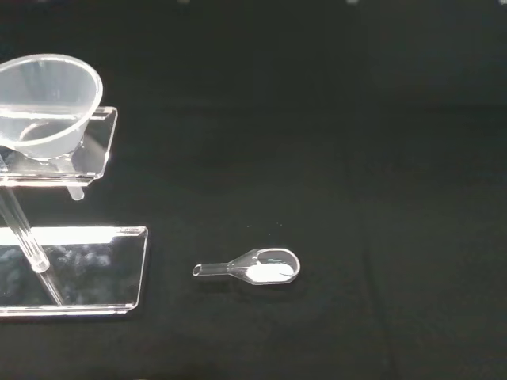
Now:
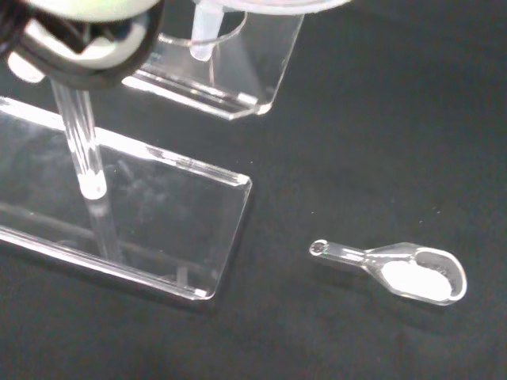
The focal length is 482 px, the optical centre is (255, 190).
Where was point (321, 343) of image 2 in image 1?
[210, 332]
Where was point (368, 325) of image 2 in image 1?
[241, 311]
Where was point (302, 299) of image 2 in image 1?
[193, 308]
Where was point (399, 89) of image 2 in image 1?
[242, 151]
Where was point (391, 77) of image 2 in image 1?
[235, 145]
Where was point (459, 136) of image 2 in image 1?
[288, 172]
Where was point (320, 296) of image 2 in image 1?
[206, 302]
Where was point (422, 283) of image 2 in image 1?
[271, 273]
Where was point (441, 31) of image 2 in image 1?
[267, 104]
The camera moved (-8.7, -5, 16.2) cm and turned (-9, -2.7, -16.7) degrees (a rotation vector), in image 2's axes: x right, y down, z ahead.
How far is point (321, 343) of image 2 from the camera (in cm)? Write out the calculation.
In image 1: (210, 332)
Lens distortion: small
With the camera's turn undone = (210, 332) rotated by (9, 2.7, 16.7) degrees = (207, 238)
Parallax in x = 207 − 321 = -114 px
Pixels from centre = 207 − 255 = -48 px
Depth = (focal length × move right − pixels from centre × move ahead) / parallax = (482 × (-8.7) − (-48) × 16.2) / (-114) = (-4193.4 − (-777.6)) / (-114) = -3415.8 / (-114) = 30.0 cm
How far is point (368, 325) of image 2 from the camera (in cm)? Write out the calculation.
In image 1: (241, 311)
Lens distortion: small
With the camera's turn undone = (241, 311) rotated by (9, 2.7, 16.7) degrees = (241, 228)
Parallax in x = 241 − 368 = -127 px
Pixels from centre = 241 − 255 = -14 px
Depth = (focal length × move right − pixels from centre × move ahead) / parallax = (482 × (-8.7) − (-14) × 16.2) / (-127) = (-4193.4 − (-226.8)) / (-127) = -3966.6 / (-127) = 31.2 cm
